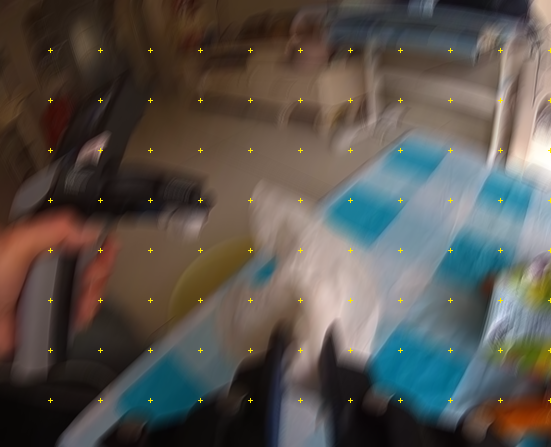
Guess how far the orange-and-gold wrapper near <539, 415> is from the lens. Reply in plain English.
I'd say 99 millimetres.
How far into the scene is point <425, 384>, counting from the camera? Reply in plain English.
It's roughly 154 millimetres from the lens.
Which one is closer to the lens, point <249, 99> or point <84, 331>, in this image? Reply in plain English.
Point <84, 331> is closest.
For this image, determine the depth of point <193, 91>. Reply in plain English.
It's about 2328 millimetres away.
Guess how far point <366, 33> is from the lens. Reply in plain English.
Approximately 892 millimetres.
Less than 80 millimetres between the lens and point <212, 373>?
No.
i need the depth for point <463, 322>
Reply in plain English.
About 179 millimetres.
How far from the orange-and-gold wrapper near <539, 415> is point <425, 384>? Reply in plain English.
The distance is about 73 millimetres.
